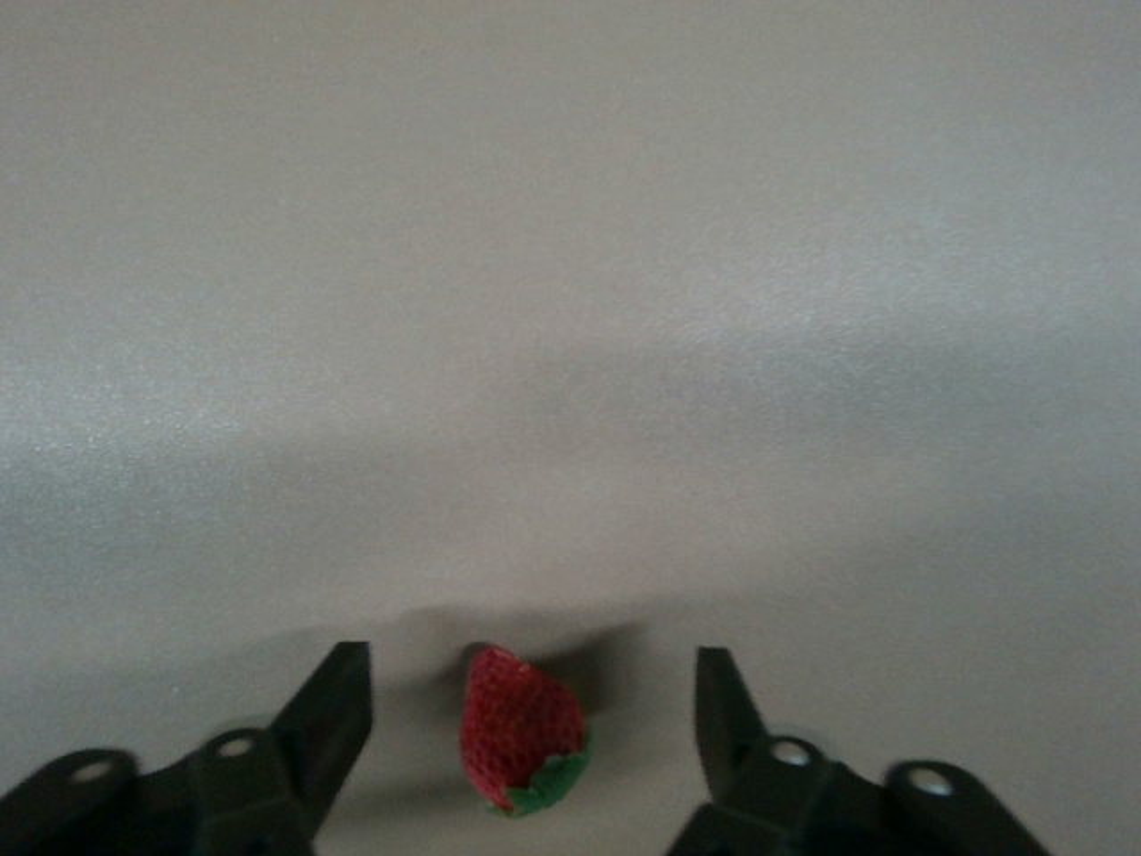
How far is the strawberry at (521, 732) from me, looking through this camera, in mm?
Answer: The range from the camera to the strawberry at (521, 732) is 147 millimetres.
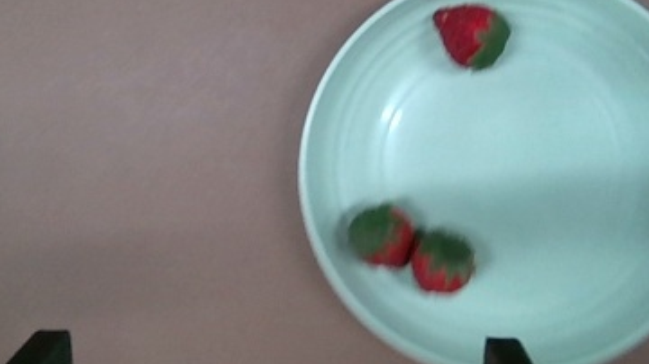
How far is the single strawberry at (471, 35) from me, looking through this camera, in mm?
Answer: The range from the camera to the single strawberry at (471, 35) is 326 millimetres.
